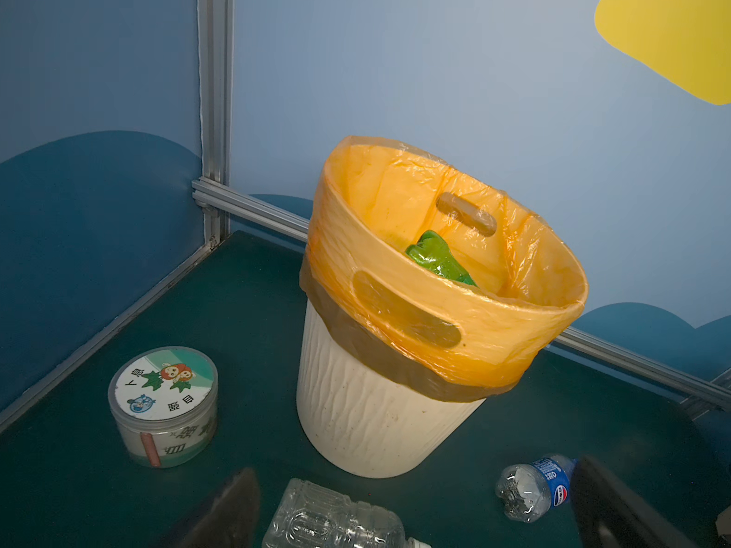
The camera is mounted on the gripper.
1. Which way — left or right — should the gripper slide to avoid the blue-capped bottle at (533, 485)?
left
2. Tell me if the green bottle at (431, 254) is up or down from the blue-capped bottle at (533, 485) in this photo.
up
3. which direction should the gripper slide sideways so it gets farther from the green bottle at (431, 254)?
left
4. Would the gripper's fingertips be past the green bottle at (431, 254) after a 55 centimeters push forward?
yes
